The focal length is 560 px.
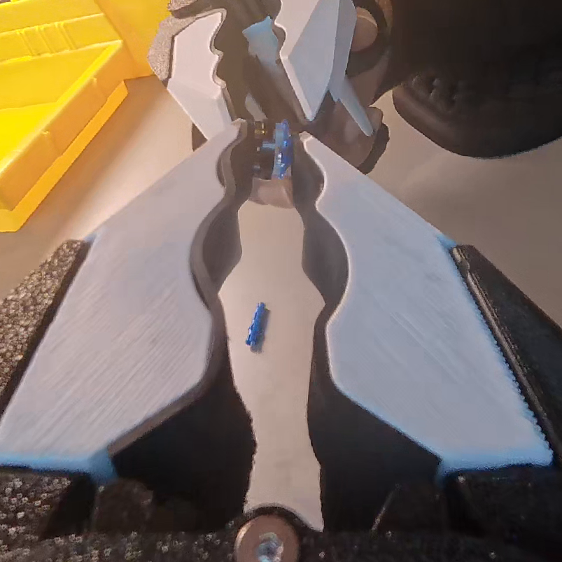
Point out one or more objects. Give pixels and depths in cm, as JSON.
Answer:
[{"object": "grey table", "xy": [558, 249], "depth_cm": 26.9}, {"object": "blue pin", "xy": [255, 325], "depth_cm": 28.7}]

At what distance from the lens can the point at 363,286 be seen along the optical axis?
0.089m

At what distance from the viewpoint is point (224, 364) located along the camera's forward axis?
0.257ft

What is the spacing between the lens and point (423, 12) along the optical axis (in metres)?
0.303

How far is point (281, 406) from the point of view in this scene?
26.0 centimetres
